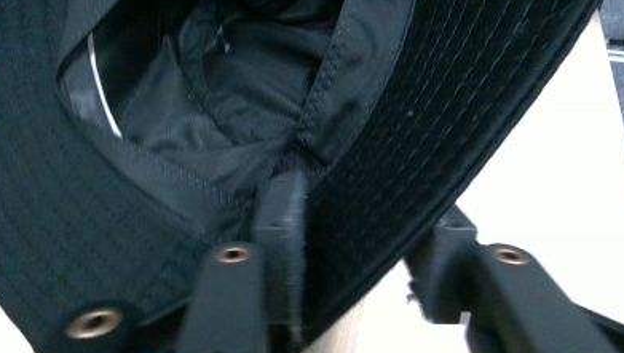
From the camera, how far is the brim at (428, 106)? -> About 93 millimetres.
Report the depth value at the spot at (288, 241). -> About 75 millimetres.
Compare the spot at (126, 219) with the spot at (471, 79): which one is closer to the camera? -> The spot at (471, 79).
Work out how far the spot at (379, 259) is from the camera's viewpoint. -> About 81 millimetres.
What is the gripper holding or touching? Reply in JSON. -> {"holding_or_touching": "black fabric hat"}
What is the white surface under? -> The white surface is under the black fabric hat.
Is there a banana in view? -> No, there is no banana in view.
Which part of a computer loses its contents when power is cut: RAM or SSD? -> RAM
